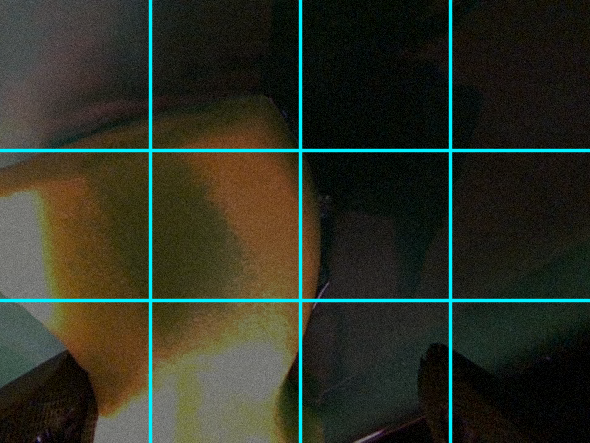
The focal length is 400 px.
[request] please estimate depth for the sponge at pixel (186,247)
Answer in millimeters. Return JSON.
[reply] {"estimate_mm": 75}
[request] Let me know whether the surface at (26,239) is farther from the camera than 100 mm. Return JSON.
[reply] {"estimate": false}
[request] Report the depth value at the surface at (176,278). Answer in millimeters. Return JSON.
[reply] {"estimate_mm": 77}
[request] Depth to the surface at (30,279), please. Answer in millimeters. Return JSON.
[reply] {"estimate_mm": 73}
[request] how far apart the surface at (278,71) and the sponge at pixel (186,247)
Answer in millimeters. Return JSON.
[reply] {"estimate_mm": 41}
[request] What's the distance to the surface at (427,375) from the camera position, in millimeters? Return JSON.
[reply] {"estimate_mm": 96}
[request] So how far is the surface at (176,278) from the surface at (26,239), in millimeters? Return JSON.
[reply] {"estimate_mm": 28}
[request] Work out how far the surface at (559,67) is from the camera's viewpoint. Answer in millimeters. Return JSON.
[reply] {"estimate_mm": 81}
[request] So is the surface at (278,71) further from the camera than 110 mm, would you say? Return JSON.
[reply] {"estimate": false}
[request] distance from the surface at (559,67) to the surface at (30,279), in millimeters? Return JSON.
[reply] {"estimate_mm": 111}
